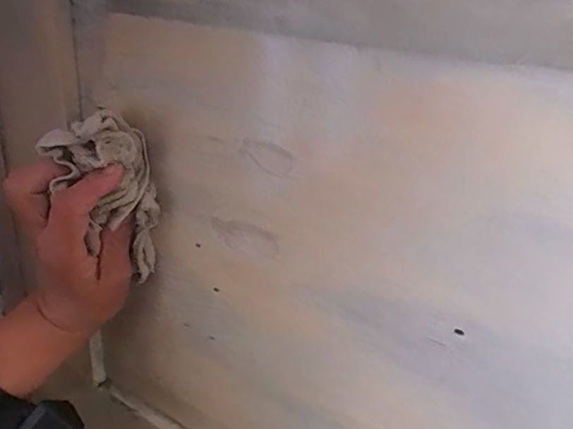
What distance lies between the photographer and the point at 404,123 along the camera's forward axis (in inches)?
9.02

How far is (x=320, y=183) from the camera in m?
0.265

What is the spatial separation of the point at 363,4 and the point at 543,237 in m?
0.130

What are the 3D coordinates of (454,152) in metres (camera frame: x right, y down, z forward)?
(0.076, -0.028, 0.220)

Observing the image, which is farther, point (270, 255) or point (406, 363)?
point (270, 255)

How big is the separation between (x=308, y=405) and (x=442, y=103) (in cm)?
21.1

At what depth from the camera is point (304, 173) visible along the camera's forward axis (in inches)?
10.58

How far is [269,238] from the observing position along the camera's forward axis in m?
0.292

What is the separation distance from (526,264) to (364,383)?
0.405 feet

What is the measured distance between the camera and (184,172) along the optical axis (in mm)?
313

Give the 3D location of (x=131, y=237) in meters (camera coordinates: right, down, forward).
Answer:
(-0.107, 0.016, 0.334)

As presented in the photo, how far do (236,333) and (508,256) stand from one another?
0.610 feet

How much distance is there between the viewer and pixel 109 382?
443 mm

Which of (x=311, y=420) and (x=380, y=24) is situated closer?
(x=380, y=24)

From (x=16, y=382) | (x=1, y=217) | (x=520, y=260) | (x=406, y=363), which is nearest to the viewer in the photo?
(x=520, y=260)

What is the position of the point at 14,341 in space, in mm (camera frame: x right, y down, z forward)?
(-185, 86, 329)

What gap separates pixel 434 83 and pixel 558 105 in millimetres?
51

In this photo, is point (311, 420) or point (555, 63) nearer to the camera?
point (555, 63)

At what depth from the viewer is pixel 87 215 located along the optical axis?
0.989 ft

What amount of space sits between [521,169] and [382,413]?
0.544ft

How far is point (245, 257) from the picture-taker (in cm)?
30.7

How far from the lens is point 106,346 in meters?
0.435

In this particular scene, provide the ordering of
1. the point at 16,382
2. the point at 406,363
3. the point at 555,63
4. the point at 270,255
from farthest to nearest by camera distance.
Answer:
the point at 16,382 > the point at 270,255 > the point at 406,363 > the point at 555,63
